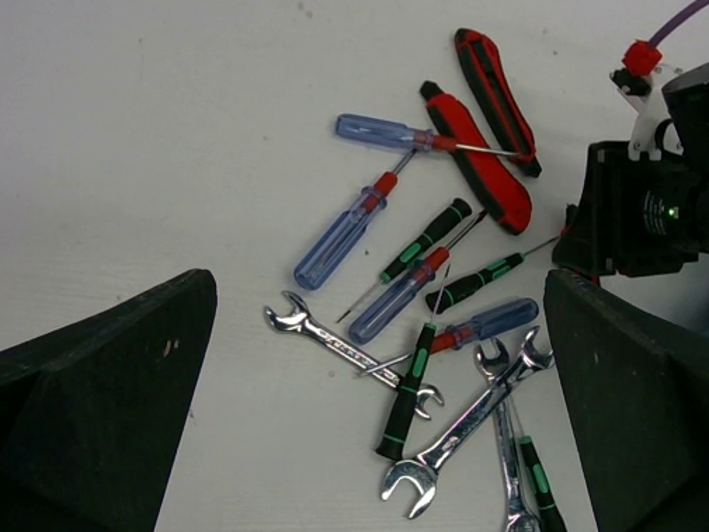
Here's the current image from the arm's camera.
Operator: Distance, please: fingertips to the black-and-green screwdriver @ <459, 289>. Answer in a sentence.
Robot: The distance from the fingertips to the black-and-green screwdriver @ <459, 289> is 0.29 meters.
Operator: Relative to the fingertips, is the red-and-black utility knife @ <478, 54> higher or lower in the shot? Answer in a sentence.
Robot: In the shot, the red-and-black utility knife @ <478, 54> appears higher than the fingertips.
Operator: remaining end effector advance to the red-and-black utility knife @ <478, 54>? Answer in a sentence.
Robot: Projected onto the approach axis, the distance from the fingertips to the red-and-black utility knife @ <478, 54> comes to 0.36 meters.
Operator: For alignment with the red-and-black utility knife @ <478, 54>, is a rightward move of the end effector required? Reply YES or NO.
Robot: YES.
